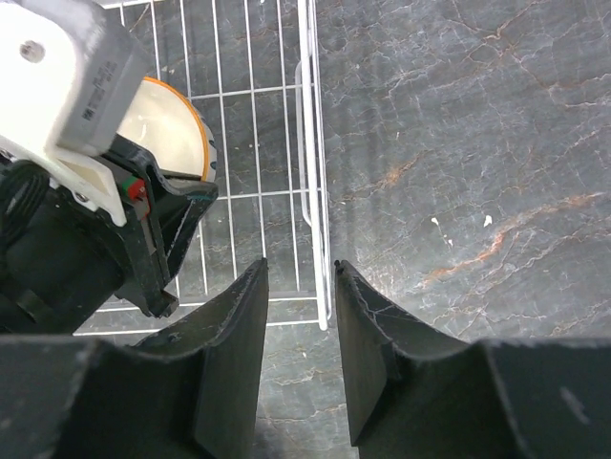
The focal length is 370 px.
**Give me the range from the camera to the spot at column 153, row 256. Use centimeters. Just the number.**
18

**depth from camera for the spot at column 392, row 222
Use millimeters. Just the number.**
347

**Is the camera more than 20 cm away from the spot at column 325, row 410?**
Yes

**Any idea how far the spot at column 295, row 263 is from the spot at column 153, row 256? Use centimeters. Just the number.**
19

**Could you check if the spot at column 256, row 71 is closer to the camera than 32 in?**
Yes

